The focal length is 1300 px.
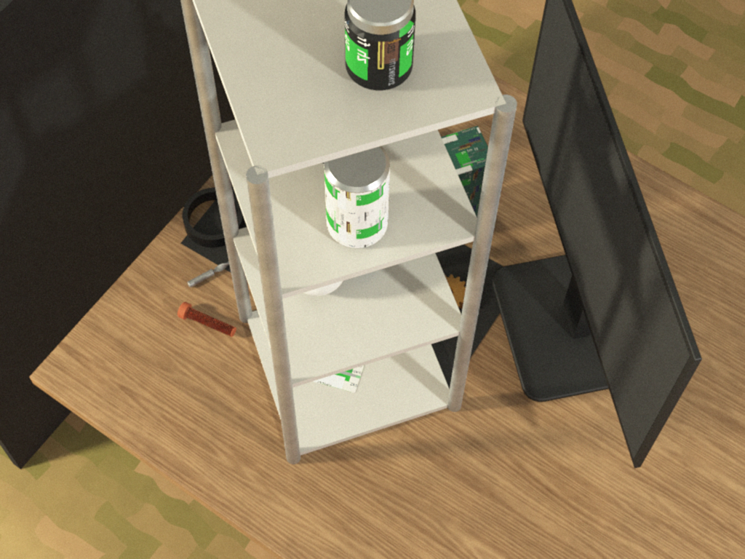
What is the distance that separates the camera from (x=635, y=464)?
5.393ft

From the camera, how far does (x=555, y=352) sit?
1.868 m

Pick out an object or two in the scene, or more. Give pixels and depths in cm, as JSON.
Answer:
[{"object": "bolt", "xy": [205, 319], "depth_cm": 187.7}]

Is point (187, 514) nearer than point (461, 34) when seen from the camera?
No

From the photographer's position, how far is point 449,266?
6.376 ft

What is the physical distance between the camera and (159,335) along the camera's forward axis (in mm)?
1887

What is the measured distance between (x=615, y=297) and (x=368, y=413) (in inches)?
16.32

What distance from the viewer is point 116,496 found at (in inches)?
101.96

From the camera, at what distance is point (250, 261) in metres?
1.659

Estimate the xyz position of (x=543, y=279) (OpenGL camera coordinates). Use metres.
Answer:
(0.252, 0.001, -1.923)

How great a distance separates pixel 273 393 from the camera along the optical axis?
183.4cm

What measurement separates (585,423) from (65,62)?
941 mm

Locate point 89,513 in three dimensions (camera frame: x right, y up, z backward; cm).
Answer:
(-56.1, -46.3, -257.3)

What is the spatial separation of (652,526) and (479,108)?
805mm

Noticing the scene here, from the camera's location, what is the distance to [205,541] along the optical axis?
2.549 meters

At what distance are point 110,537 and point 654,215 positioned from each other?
1.255m

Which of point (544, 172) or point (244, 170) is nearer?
point (244, 170)

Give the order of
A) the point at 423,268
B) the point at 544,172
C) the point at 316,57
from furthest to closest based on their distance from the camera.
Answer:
the point at 544,172 → the point at 423,268 → the point at 316,57
